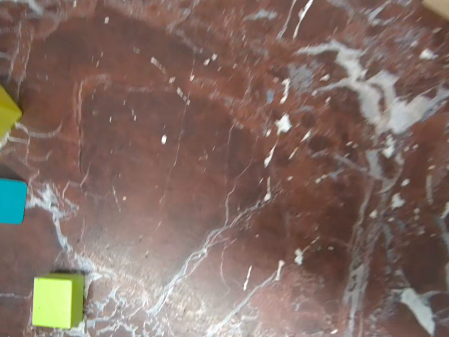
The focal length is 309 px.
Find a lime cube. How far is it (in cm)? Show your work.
Location: (58, 300)
Edges: (33, 298), (84, 302)
Size in pixels = √((84 − 33)² + (302 − 298)²) = 51 px
Actual size ≈ 3.4 cm
Distance from the camera = focal length × actual size / size in pixels = 309 × 3.4 / 51 = 20.6 cm
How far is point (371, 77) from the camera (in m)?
0.197
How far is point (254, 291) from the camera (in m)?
0.203
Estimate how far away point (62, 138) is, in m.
0.235
